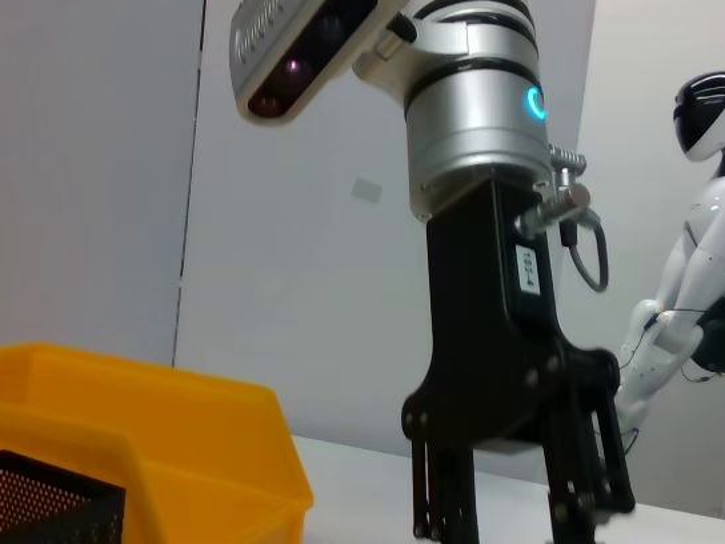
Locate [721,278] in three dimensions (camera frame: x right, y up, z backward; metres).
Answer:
(0.800, -0.014, -1.863)

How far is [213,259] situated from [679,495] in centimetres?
215.7

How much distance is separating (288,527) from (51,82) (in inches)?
16.17

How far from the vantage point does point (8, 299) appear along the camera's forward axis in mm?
627

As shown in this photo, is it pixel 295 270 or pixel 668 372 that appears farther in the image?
pixel 668 372

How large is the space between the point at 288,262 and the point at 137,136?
0.673 ft

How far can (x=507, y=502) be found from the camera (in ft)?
2.34

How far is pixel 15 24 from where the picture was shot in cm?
60.5

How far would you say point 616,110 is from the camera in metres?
2.57

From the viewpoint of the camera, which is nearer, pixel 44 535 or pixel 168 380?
pixel 44 535

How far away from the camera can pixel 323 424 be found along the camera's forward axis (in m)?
0.88

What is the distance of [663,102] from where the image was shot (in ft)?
8.34

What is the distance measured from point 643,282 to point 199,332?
6.475 ft

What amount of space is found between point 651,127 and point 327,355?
198.5 cm

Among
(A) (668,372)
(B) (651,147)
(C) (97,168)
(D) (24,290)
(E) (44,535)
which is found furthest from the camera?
(B) (651,147)

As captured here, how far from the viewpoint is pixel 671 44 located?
8.303 feet

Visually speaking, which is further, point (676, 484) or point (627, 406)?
point (676, 484)

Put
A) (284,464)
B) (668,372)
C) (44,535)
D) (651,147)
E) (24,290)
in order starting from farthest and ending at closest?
1. (651,147)
2. (668,372)
3. (24,290)
4. (284,464)
5. (44,535)

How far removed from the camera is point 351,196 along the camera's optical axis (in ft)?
2.82

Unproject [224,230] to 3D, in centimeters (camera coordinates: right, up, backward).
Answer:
(-15.2, 4.6, -88.9)

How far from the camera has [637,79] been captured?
255.5cm

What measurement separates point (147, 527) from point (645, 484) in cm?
252.0

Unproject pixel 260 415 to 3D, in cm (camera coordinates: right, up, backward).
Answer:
(-6.1, -8.6, -48.1)
